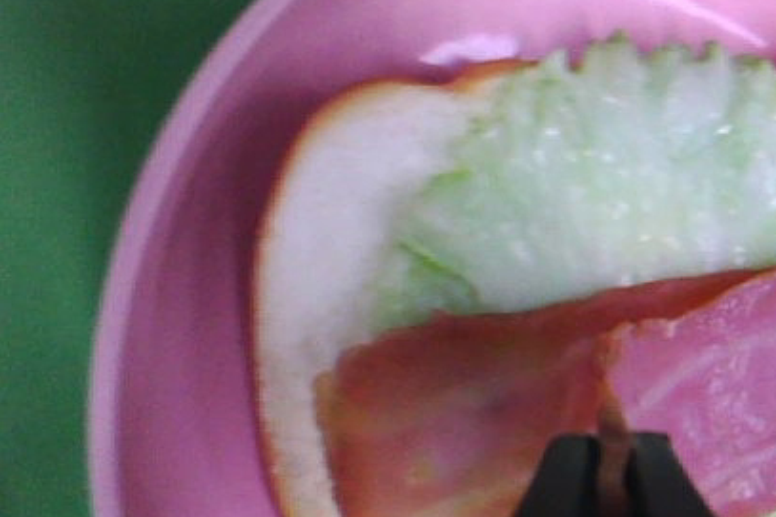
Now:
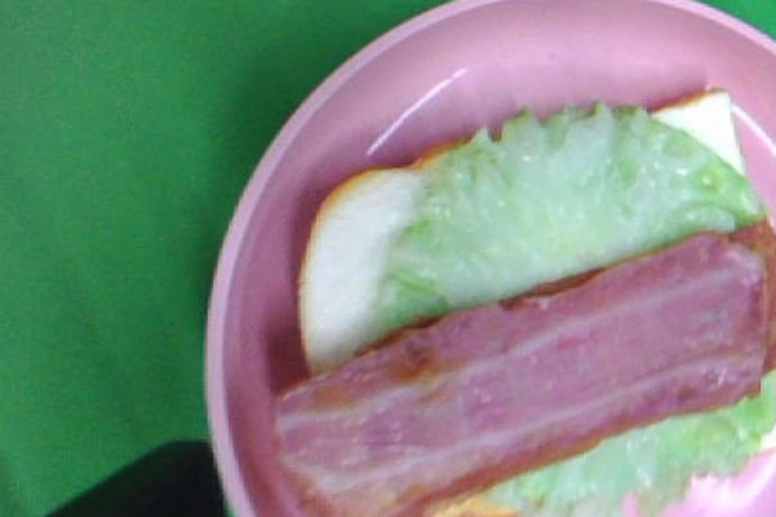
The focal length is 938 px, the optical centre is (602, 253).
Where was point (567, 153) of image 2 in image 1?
[667, 107]
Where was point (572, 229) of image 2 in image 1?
[661, 216]
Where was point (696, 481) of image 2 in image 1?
out of view
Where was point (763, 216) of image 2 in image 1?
out of view
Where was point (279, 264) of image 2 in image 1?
[227, 203]
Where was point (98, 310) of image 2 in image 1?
out of view
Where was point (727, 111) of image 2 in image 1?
out of view
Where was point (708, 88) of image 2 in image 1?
out of view
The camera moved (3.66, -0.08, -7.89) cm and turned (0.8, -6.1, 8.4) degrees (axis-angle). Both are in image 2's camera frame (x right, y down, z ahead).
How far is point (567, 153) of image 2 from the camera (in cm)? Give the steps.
In image 1: (667, 107)
Lens distortion: small
With the camera's turn undone = (667, 107) rotated by (-0.8, 6.1, -8.4) degrees = (746, 103)
Parallax in x = 746 - 567 = 179 px
Pixels from centre = 746 - 602 = 144 px
Depth = (focal length * move right - pixels from centre * move ahead) / parallax = (938 * 3.66 - 144 * (-7.89)) / 179 = (3433.08 - (-1136.16)) / 179 = 4569.24 / 179 = 25.5 cm
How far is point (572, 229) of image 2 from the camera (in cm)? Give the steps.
In image 1: (661, 216)
Lens distortion: small
With the camera's turn undone = (661, 216) rotated by (-0.8, 6.1, -8.4) degrees = (757, 213)
Parallax in x = 757 - 572 = 185 px
Pixels from centre = 757 - 602 = 155 px
Depth = (focal length * move right - pixels from centre * move ahead) / parallax = (938 * 3.66 - 155 * (-7.89)) / 185 = (3433.08 - (-1222.95)) / 185 = 4656.03 / 185 = 25.2 cm
